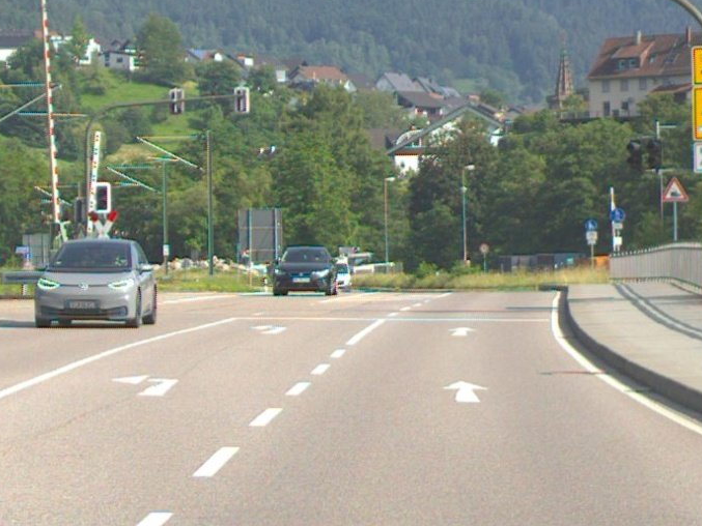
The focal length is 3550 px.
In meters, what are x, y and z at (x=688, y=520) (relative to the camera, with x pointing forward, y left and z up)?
(19.12, -1.81, -1.38)

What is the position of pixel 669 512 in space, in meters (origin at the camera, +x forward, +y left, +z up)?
(19.81, -1.78, -1.38)

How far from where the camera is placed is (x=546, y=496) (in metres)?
20.6

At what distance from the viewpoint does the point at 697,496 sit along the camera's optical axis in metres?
20.8

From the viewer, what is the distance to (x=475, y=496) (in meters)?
20.5

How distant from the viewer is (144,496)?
2012cm

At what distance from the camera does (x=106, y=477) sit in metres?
21.6

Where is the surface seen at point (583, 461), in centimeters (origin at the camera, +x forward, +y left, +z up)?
(2414, -157, -134)

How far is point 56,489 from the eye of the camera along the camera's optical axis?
20.6 meters

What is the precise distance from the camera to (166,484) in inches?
829

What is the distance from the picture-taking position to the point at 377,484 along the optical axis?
70.3 ft

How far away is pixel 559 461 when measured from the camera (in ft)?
78.9
